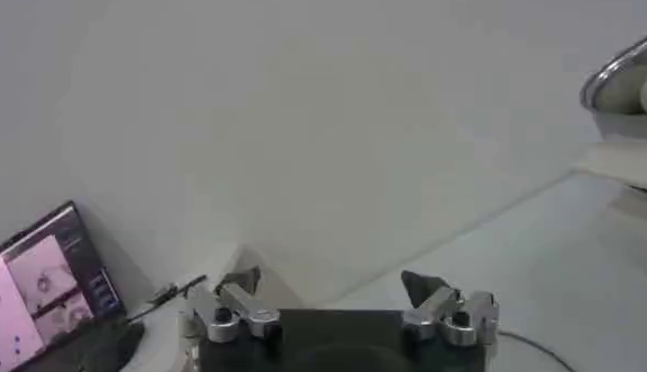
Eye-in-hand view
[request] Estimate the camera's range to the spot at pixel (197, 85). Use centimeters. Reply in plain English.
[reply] Along the camera's viewing axis, the spot at pixel (197, 85) is 62.2 cm out.
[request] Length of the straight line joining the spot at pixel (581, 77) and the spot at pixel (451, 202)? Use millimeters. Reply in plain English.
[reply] The spot at pixel (581, 77) and the spot at pixel (451, 202) sit about 296 mm from each other.
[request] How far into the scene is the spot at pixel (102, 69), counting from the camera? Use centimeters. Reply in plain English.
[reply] From the lens, the spot at pixel (102, 69) is about 61.7 cm away.
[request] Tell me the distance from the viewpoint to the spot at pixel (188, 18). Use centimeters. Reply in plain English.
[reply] The spot at pixel (188, 18) is at a depth of 59.0 cm.
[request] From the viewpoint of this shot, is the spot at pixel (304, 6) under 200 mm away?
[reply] no
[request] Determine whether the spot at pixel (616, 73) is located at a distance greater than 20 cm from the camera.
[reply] yes
